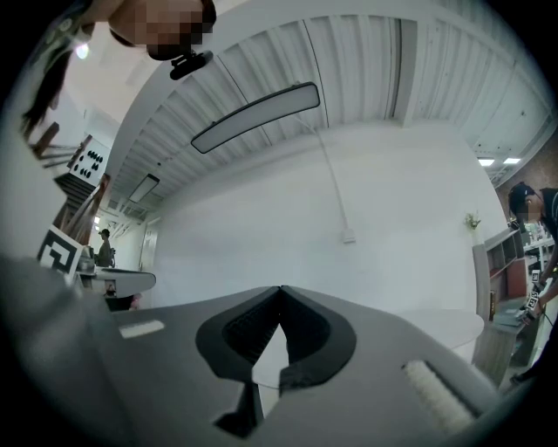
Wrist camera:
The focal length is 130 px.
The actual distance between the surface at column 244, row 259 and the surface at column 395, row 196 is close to 1360 mm.
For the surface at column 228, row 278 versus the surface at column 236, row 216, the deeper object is the surface at column 236, row 216.
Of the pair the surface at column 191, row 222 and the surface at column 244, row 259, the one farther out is the surface at column 191, row 222.
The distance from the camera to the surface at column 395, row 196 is 823 mm.
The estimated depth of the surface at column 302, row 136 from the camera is 1348 mm.
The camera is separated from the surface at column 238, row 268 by 1105 mm.
